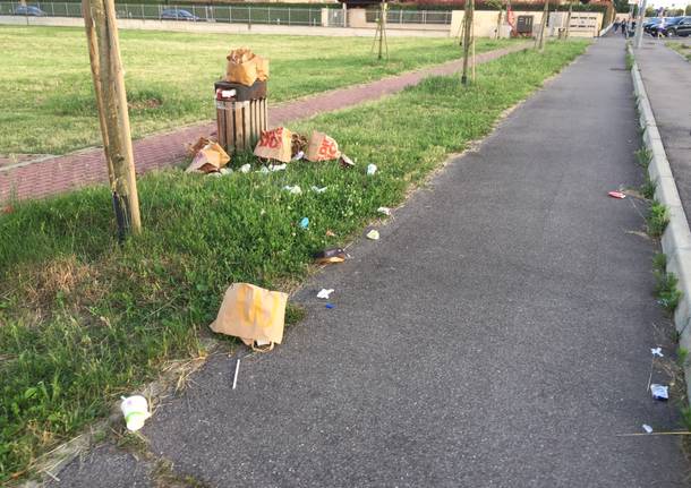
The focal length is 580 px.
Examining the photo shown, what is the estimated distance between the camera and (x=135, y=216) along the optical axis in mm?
4430

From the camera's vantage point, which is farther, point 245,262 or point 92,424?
point 245,262

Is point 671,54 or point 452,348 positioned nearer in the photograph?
point 452,348

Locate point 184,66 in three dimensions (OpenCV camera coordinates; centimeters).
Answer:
(-560, -617, 2023)

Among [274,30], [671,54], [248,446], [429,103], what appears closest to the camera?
[248,446]

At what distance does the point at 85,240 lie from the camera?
448 centimetres

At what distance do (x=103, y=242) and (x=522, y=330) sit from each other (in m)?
3.10

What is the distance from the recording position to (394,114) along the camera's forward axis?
10.5 m

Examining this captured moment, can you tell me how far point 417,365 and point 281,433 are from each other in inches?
35.3

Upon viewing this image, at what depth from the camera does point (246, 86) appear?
709 centimetres

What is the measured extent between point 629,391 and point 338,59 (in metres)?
21.1

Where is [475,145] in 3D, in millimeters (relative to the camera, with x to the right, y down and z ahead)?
(1984, -1508, 8922)

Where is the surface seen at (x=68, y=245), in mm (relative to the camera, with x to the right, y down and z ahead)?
(-2052, 8, 4320)

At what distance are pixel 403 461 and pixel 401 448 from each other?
0.26 feet

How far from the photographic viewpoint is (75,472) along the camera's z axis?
2438 millimetres

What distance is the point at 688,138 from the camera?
9047 mm

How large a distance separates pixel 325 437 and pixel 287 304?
1313mm

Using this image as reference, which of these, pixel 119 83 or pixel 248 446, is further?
pixel 119 83

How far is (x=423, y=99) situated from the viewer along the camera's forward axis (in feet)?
41.1

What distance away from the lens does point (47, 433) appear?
2.57 metres

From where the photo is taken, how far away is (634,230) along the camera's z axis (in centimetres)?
538

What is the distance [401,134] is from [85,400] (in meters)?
6.77

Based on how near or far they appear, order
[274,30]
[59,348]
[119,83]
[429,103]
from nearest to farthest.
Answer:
[59,348], [119,83], [429,103], [274,30]
